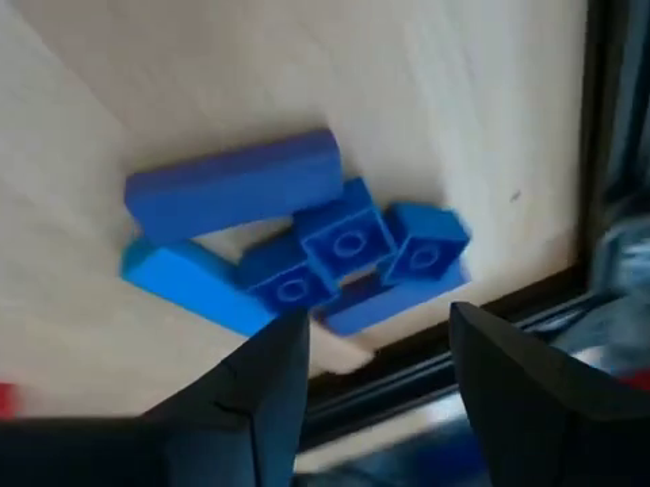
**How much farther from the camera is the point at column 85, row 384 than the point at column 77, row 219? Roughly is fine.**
81 mm

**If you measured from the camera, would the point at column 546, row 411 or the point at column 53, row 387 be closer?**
the point at column 546, row 411

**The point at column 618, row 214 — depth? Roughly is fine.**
194 mm

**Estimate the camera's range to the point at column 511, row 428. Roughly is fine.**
70 mm

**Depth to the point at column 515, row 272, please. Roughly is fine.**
252 mm

